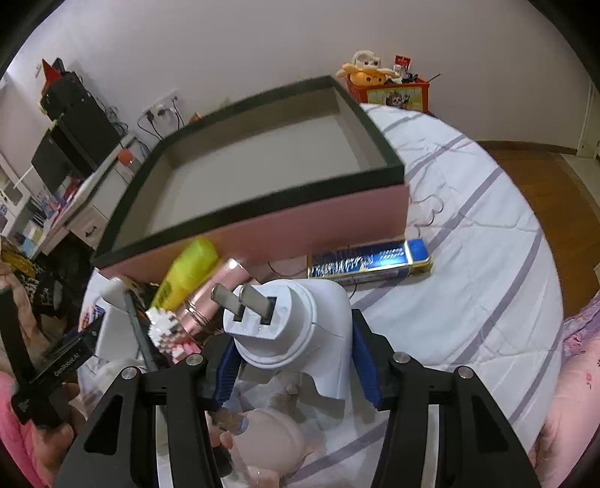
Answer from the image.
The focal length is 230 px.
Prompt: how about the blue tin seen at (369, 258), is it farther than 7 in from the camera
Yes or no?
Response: No.

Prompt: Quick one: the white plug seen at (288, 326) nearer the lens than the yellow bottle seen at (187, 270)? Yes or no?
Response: Yes.

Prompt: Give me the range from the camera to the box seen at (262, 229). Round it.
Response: Around 6 in.

